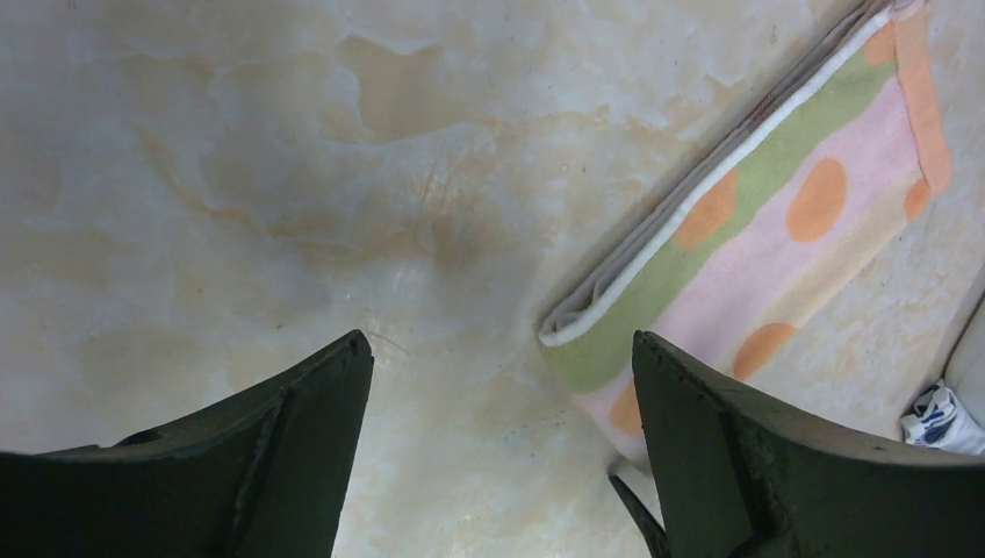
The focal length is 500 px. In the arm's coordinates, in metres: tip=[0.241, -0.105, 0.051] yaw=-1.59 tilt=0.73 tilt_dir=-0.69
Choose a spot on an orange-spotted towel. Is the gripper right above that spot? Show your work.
Orange-spotted towel: at (829, 169)
Going straight down, the gripper lands at: (446, 301)
Offset right in the picture ≈ 0.204 m
Offset up in the picture ≈ 0.040 m
Picture right, in the arm's axes = (cos(yaw), sin(yaw)) = (cos(-1.59), sin(-1.59)) = (-0.019, -1.000)
Picture up, in the arm's axes = (-sin(yaw), cos(yaw)) = (1.000, -0.019)
Move = offset right × picture right + offset up × picture up = 0.204 × (-0.019, -1.000) + 0.040 × (1.000, -0.019) = (0.036, -0.205) m
Goal = tip + move = (0.241, -0.105) + (0.036, -0.205) = (0.277, -0.310) m
Length of the move = √(0.036² + (-0.205)²) = 0.208 m
Lined up (within 0.02 m)? 0.208 ≥ 0.02, so no
